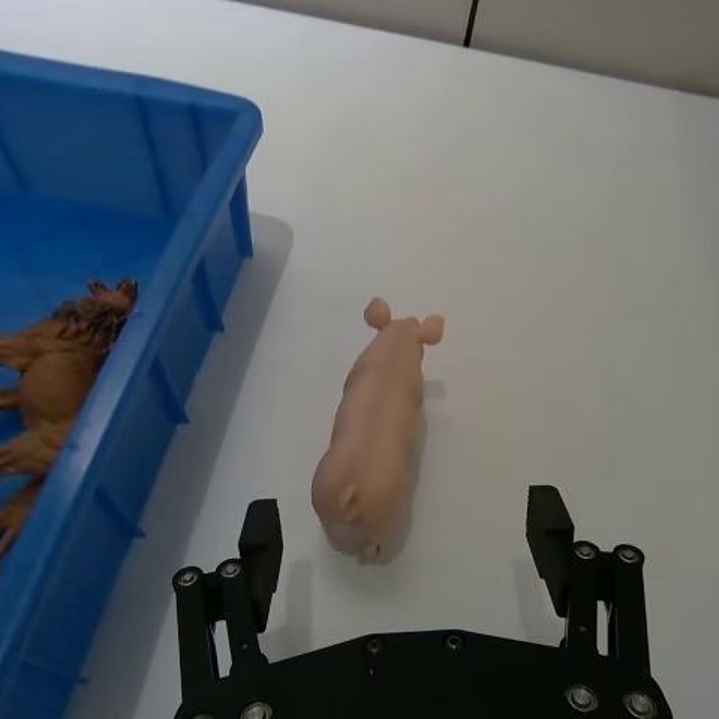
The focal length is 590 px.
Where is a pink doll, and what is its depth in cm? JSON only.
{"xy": [373, 429], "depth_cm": 19.0}
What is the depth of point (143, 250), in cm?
28.5
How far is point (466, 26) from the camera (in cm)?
42.9
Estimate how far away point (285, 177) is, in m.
0.33
